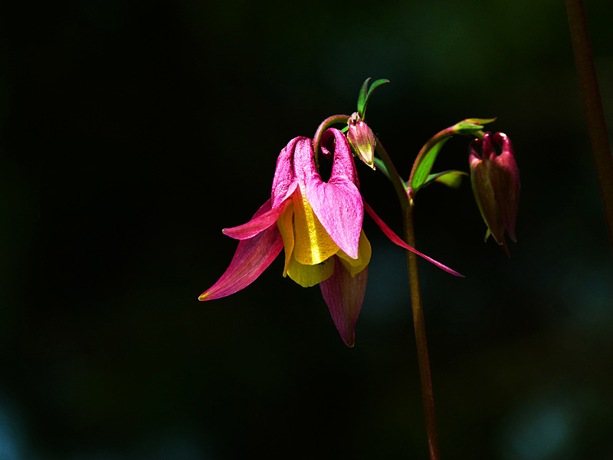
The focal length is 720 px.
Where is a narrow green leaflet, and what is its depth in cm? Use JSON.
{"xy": [426, 165], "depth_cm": 16.3}
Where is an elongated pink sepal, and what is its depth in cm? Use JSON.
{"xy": [402, 243], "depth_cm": 12.9}
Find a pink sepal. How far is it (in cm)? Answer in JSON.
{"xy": [247, 261], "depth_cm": 13.7}
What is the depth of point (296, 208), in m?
0.14
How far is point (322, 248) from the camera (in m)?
0.14
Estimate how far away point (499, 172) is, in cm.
14.4
